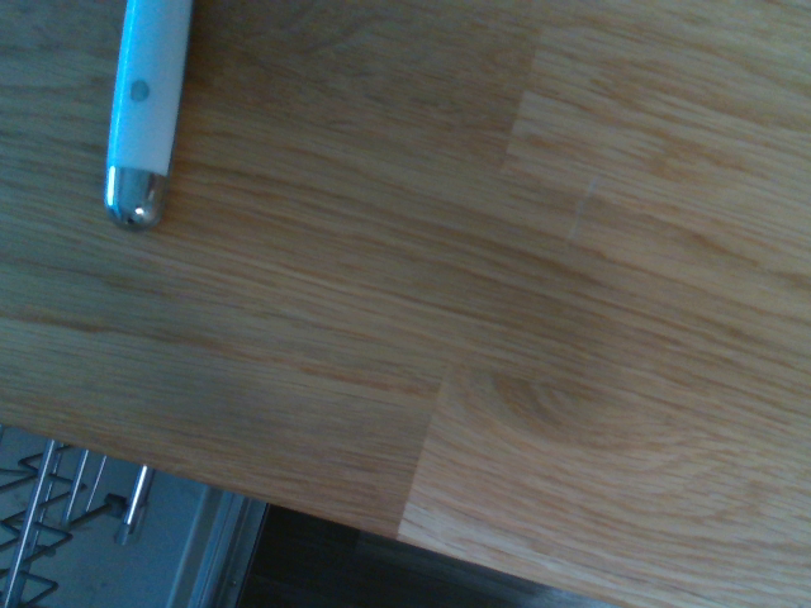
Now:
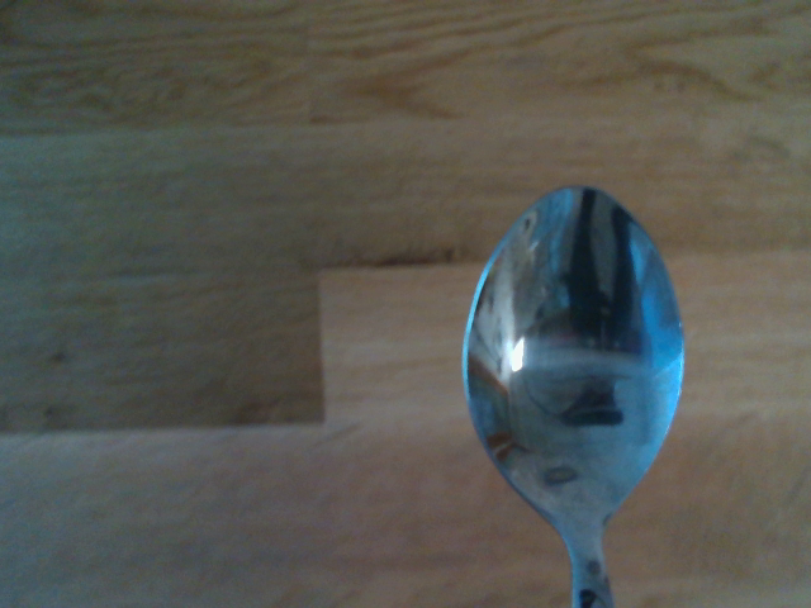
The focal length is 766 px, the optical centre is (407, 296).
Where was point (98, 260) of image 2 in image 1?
out of view
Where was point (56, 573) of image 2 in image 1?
out of view
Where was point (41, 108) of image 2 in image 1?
out of view
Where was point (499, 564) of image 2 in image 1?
out of view
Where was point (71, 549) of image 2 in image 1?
out of view
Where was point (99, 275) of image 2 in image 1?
out of view
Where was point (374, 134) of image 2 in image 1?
out of view
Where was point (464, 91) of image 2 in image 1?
out of view
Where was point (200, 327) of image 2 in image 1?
out of view
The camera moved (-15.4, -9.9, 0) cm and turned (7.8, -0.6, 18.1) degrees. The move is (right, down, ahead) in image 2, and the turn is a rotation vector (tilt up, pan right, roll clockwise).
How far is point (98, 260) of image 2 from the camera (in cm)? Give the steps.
Same point in image 1: out of view, so can't triangulate
Depth by eye ~ 23.1 cm
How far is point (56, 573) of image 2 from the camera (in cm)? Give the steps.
Same point in image 1: out of view, so can't triangulate
Depth by eye ~ 21.7 cm
